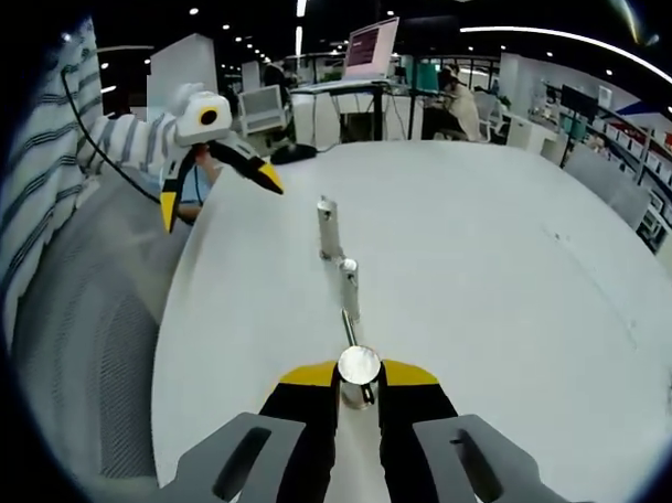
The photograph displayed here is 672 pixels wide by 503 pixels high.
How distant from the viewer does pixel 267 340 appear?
0.621 feet

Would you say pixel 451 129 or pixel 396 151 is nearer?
pixel 396 151

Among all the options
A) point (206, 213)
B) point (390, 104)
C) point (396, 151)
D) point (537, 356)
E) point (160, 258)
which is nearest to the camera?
point (537, 356)

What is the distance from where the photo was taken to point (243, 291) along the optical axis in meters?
0.233

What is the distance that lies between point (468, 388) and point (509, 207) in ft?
1.099

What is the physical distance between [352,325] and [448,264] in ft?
0.429

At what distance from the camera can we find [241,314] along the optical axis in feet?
0.694

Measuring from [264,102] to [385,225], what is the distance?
8.398ft

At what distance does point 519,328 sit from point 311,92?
0.697 meters

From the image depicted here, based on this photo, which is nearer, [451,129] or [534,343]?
[534,343]

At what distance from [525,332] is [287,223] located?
1.052ft

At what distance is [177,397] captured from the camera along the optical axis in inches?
5.61

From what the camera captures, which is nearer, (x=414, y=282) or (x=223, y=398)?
(x=223, y=398)

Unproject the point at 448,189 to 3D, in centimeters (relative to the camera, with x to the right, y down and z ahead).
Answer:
(20.0, -11.4, 37.5)

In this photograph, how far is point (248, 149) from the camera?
291mm

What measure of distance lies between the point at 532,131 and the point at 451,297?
11.264 feet

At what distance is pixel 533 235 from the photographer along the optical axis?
26.7 centimetres

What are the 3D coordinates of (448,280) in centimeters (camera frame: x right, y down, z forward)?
(11.7, 3.0, 22.2)

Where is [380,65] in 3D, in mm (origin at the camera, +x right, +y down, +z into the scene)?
(126, -597, 560)

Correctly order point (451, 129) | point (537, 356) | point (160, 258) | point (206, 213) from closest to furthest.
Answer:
point (537, 356) → point (160, 258) → point (206, 213) → point (451, 129)

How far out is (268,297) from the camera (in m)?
0.226

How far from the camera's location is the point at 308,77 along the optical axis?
355.5 cm

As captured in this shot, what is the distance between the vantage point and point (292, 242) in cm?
28.8
